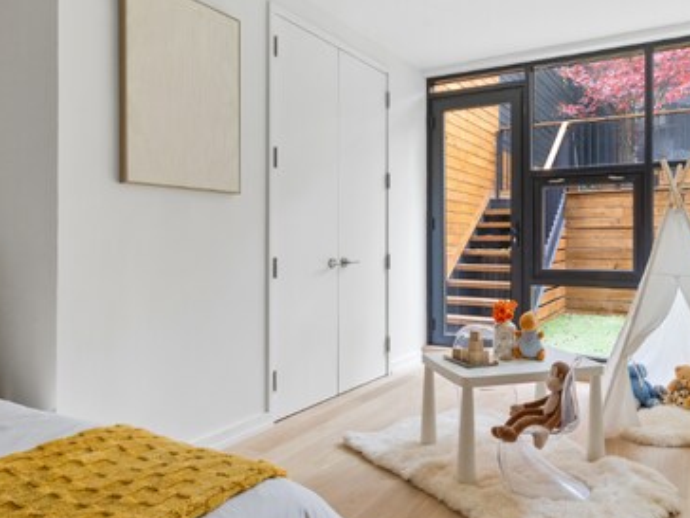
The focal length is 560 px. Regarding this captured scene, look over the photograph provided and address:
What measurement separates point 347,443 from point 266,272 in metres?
1.00

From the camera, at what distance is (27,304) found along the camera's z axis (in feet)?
7.89

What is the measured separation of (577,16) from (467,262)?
6.79 feet

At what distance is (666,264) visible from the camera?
9.01ft

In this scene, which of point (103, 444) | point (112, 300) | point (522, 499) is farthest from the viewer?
point (112, 300)

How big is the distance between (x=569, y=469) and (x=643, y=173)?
90.4 inches

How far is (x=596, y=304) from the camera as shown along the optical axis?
12.9 feet

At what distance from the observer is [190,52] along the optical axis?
2.69 metres

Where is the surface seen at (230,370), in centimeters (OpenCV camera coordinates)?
(-55, 56, 295)

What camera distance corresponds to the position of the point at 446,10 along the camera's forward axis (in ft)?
11.2

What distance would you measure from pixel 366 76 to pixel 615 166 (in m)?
1.87

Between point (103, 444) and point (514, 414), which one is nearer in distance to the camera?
point (103, 444)

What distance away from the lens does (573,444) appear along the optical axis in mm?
2527

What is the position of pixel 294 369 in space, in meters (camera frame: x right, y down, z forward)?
(-0.26, 0.63, 3.35)

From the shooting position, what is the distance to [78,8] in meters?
2.35

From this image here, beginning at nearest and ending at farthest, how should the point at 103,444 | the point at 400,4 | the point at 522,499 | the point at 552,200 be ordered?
the point at 103,444 < the point at 522,499 < the point at 400,4 < the point at 552,200

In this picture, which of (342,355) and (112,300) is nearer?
(112,300)

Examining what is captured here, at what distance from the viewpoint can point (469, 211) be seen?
4.58 meters

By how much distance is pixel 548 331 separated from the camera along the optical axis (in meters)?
4.18

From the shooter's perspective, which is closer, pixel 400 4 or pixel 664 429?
pixel 664 429

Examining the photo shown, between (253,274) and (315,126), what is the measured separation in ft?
3.34

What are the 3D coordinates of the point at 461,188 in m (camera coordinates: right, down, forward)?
(0.99, -0.59, 4.59)

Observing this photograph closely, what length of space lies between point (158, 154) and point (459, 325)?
2.89 m
